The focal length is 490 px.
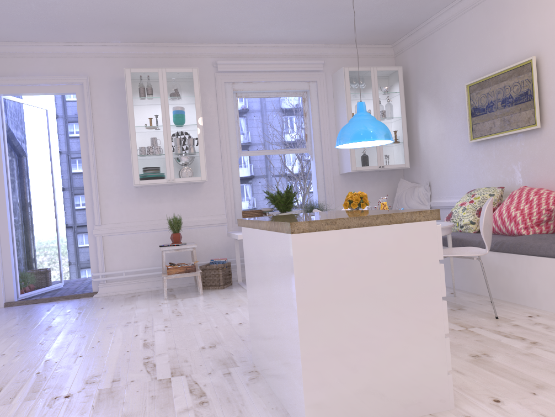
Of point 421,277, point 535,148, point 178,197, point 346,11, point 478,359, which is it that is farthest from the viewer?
point 178,197

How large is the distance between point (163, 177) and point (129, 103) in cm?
89

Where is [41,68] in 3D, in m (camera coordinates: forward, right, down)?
(5.59, -2.69, -1.59)

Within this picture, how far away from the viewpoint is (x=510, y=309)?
11.8ft

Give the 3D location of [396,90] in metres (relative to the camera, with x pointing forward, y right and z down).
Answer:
(6.28, 1.53, -1.51)

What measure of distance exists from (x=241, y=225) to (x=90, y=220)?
3.48 metres

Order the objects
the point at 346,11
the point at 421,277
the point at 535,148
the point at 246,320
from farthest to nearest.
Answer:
the point at 346,11, the point at 535,148, the point at 246,320, the point at 421,277

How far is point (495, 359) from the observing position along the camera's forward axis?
260cm

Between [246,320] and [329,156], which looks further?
[329,156]

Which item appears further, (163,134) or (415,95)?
(415,95)

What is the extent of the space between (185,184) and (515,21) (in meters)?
3.91

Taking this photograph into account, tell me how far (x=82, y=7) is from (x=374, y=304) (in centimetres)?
423

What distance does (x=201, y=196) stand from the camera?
603cm

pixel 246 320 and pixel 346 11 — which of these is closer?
pixel 246 320

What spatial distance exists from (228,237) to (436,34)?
3.47 m

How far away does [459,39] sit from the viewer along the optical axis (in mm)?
5355

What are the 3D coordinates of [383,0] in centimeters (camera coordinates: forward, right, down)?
(510, 110, -216)

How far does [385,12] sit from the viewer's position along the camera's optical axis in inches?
215

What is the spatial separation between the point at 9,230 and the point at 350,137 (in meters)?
3.97

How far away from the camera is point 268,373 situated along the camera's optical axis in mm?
2481

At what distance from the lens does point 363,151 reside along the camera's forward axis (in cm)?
616

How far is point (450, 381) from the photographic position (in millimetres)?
2047

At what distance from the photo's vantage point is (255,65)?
241 inches
